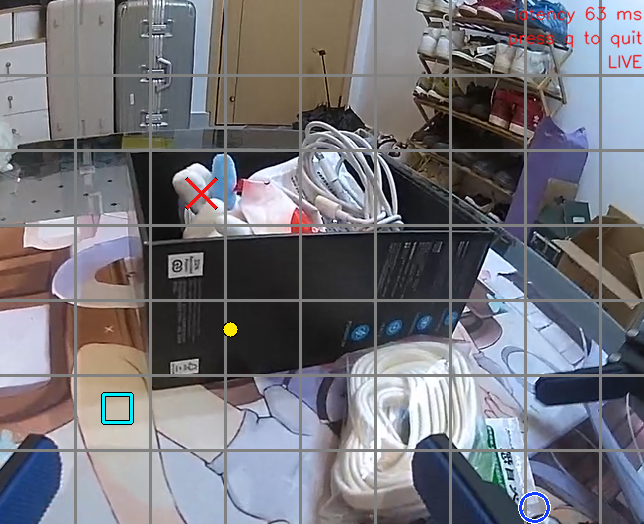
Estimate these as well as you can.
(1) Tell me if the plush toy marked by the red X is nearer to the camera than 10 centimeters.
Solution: no
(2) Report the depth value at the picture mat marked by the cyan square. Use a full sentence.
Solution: The camera sees the picture mat marked by the cyan square at a depth of 15.6 centimeters.
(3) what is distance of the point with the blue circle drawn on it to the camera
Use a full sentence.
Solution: Measured from the camera, the point with the blue circle drawn on it is 15.4 centimeters away.
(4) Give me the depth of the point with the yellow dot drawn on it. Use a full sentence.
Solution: The distance between the lens and the point with the yellow dot drawn on it is 17.0 centimeters.
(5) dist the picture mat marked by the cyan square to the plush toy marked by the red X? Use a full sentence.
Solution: Measured point to point, the picture mat marked by the cyan square and the plush toy marked by the red X are 11.3 centimeters apart.
